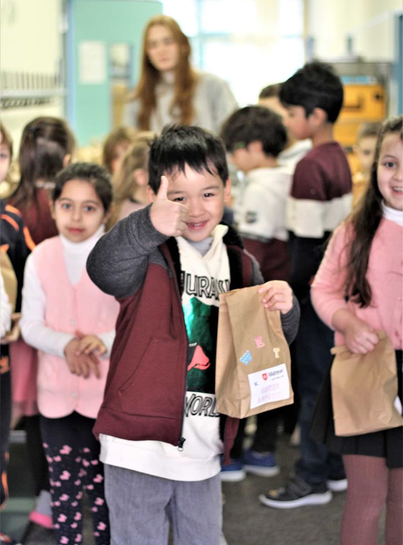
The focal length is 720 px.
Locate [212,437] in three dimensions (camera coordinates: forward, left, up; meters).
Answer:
(1.72, -0.03, -0.40)

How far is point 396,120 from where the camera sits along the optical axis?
1983mm

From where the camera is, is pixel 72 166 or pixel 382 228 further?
pixel 72 166

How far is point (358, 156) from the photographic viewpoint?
3959 mm

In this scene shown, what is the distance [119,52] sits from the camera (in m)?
7.33

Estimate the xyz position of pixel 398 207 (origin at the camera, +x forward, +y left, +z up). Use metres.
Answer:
(1.94, -0.53, 0.17)

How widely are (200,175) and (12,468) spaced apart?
6.34 feet

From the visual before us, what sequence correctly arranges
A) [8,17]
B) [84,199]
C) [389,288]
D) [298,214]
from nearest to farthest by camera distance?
1. [389,288]
2. [84,199]
3. [298,214]
4. [8,17]

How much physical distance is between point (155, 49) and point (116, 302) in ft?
5.87

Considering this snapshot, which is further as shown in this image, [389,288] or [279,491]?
[279,491]

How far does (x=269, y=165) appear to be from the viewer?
122 inches

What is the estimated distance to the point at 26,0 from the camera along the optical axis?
16.0 ft

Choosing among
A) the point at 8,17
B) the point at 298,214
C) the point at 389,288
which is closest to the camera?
the point at 389,288

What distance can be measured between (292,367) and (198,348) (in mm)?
1432

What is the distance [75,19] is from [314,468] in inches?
225

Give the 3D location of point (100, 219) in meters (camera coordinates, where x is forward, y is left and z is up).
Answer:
(2.30, 0.32, 0.17)

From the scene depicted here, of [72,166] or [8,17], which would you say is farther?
[8,17]

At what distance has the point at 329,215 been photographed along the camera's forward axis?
108 inches

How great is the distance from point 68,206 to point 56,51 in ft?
13.8

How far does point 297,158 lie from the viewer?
3619 millimetres

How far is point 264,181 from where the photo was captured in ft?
9.74

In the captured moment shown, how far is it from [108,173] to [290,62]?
8913 mm

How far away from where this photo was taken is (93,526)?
215 cm
